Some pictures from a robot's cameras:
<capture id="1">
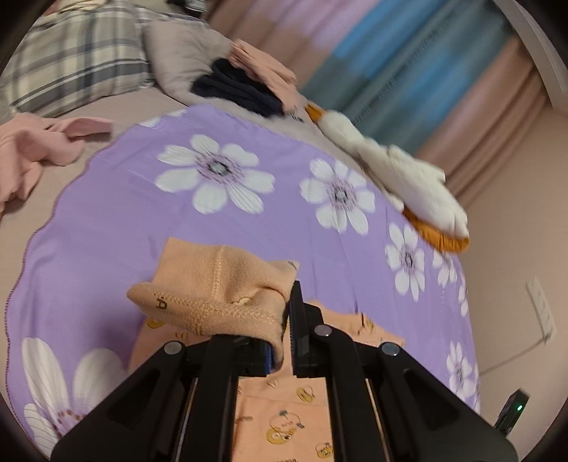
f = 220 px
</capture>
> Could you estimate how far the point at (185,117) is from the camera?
about 446 millimeters
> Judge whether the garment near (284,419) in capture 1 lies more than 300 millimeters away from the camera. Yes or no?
no
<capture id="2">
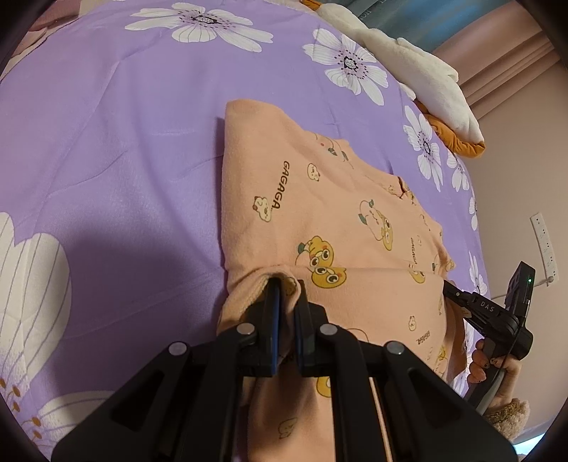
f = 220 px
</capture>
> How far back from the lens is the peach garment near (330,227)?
about 143 millimeters
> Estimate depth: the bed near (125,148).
about 91 millimeters
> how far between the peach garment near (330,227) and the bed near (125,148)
about 137 millimeters
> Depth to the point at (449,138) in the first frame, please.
about 1069 millimeters
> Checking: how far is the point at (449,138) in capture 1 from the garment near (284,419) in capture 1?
about 1670 millimeters
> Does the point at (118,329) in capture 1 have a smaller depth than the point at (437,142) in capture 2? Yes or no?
yes
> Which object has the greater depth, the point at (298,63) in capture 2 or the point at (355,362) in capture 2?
the point at (298,63) in capture 2
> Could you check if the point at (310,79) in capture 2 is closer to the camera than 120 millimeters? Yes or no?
no
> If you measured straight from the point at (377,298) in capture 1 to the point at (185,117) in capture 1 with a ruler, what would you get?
about 619 millimeters
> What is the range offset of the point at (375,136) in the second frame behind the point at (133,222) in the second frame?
about 216 millimeters
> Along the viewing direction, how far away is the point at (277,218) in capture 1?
about 418 millimeters
